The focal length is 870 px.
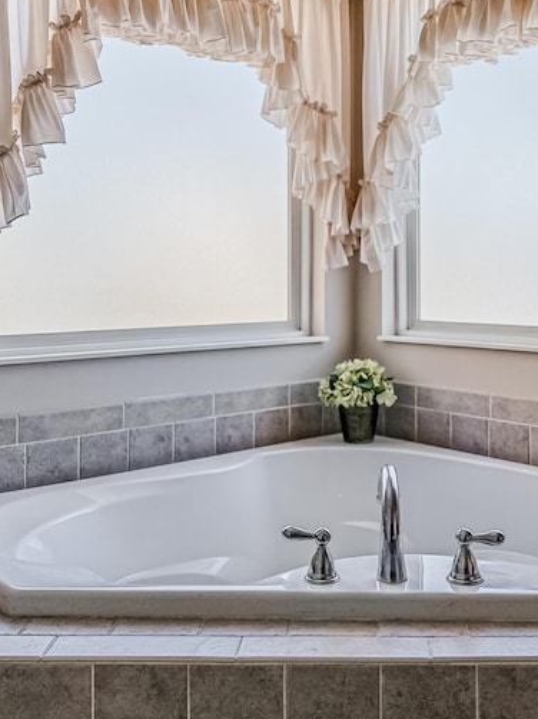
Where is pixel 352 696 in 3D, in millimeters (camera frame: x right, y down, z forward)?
(141, 551, 1484)

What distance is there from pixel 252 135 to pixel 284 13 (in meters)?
0.44

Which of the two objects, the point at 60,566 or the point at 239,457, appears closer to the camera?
the point at 60,566

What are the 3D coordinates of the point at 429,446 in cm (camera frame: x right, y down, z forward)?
(56, 30, 301)

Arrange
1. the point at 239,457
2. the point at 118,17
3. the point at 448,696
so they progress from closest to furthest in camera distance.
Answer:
1. the point at 448,696
2. the point at 118,17
3. the point at 239,457

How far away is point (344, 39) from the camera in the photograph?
307 cm

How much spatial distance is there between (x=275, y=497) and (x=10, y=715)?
1.39m

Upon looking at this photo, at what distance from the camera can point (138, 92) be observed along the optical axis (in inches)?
108

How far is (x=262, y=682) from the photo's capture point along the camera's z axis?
1.49 meters

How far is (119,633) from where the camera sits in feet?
5.32

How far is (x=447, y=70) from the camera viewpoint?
9.04ft

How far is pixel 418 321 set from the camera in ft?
10.4

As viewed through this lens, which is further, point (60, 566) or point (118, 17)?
point (118, 17)

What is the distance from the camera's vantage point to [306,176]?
3011 mm

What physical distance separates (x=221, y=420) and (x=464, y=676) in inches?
61.9

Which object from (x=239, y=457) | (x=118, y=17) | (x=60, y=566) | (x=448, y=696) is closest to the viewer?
(x=448, y=696)

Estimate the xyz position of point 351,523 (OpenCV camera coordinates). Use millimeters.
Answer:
(268, 523, 2845)

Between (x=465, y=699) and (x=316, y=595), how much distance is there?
325 mm

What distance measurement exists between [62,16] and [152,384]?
111 cm

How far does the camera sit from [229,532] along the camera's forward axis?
271cm

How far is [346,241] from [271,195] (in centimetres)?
32

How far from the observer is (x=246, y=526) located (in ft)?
9.02

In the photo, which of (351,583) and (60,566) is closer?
(351,583)
